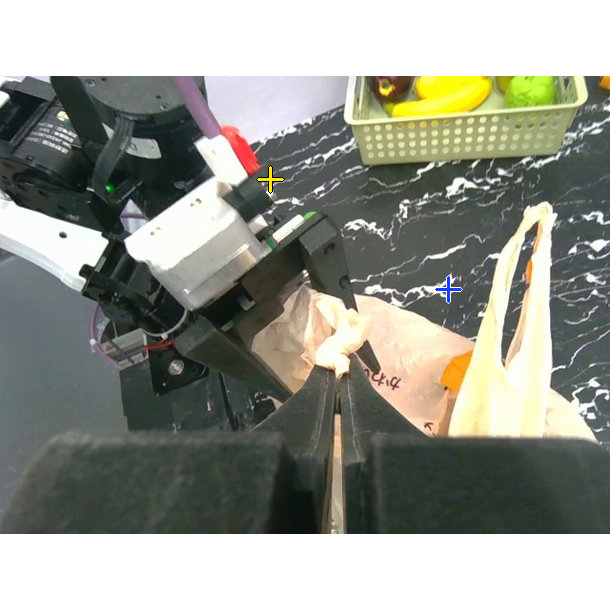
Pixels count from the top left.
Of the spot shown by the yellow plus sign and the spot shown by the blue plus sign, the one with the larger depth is the spot shown by the yellow plus sign.
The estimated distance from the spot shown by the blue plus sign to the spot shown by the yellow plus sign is 0.330 m.
